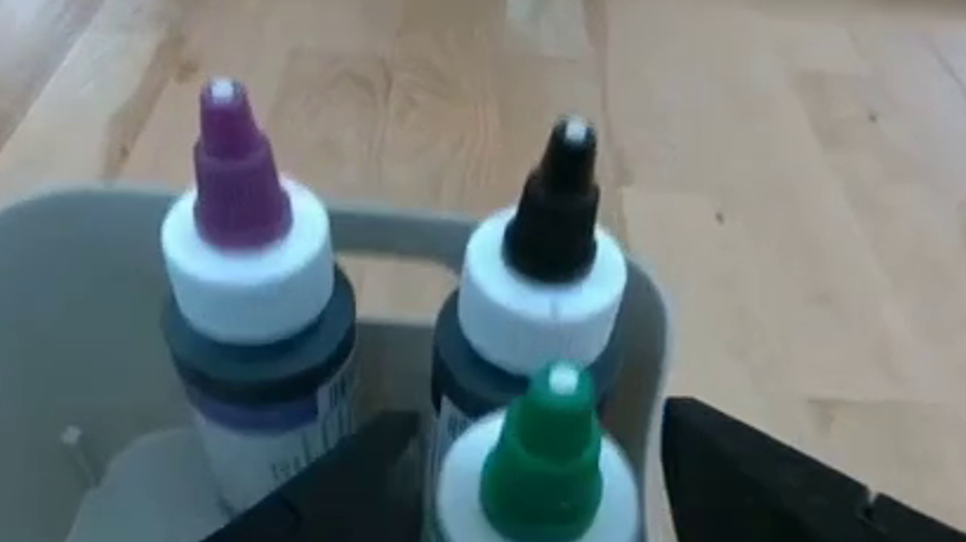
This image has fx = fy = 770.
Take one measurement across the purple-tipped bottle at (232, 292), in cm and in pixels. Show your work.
Physical span ≈ 3.1 cm
Opposite edges: (164, 317), (331, 258)
Span in the image = √((331 - 164)² + (317 - 258)²) = 177 px
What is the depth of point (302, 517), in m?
0.070
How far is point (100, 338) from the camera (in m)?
0.172
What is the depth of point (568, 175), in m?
0.109
